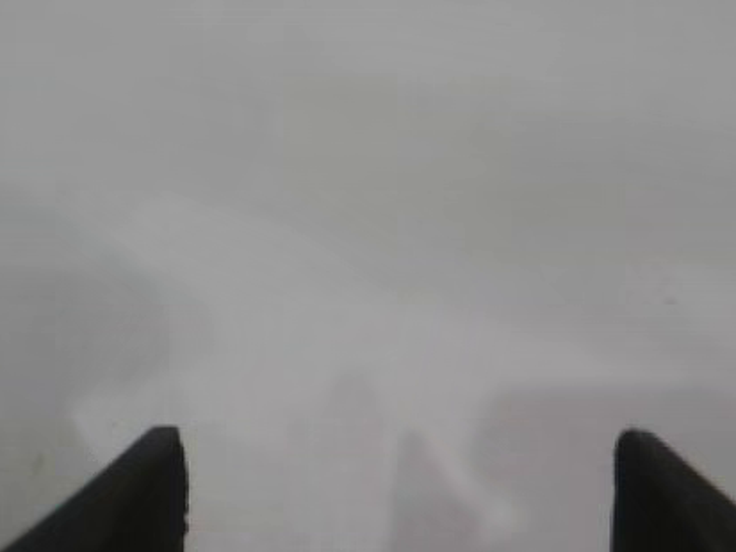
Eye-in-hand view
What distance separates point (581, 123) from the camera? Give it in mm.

262 millimetres

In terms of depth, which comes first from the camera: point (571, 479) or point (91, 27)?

Point (571, 479)

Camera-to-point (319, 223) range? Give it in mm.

276 millimetres

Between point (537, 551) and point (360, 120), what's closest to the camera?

Point (537, 551)

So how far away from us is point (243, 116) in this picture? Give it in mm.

296 millimetres

